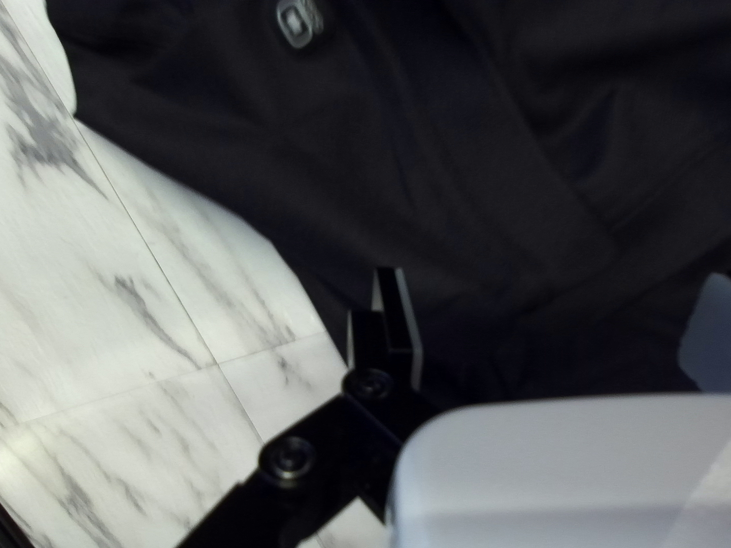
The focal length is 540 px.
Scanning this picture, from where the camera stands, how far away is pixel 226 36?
20.8 centimetres

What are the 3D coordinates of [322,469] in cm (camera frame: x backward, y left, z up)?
(-9.3, 0.8, -3.4)

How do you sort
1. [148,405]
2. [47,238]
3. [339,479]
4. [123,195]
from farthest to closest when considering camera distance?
1. [148,405]
2. [47,238]
3. [123,195]
4. [339,479]

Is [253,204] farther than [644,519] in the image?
Yes

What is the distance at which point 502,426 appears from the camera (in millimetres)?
77

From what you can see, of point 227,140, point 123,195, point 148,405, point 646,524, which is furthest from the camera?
point 148,405

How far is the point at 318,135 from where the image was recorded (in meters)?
0.21

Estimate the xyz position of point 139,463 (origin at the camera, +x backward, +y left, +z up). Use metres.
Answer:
(-0.356, 0.155, -0.130)

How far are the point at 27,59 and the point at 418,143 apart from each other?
0.651ft

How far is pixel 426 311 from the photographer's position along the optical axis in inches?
8.27

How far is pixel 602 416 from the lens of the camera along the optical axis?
0.261ft

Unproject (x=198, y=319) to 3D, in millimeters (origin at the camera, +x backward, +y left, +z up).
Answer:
(-292, 93, -26)

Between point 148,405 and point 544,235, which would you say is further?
point 148,405

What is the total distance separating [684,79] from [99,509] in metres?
0.44

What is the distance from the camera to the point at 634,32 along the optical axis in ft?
0.59

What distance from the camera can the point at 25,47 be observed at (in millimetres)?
247

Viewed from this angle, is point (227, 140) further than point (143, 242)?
No

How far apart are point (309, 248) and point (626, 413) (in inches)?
6.14

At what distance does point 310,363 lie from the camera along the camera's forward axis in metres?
0.28

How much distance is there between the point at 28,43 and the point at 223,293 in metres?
0.15

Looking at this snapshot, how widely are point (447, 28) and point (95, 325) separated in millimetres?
257

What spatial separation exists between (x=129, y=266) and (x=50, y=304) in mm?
72

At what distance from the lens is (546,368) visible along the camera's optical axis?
24.5 cm
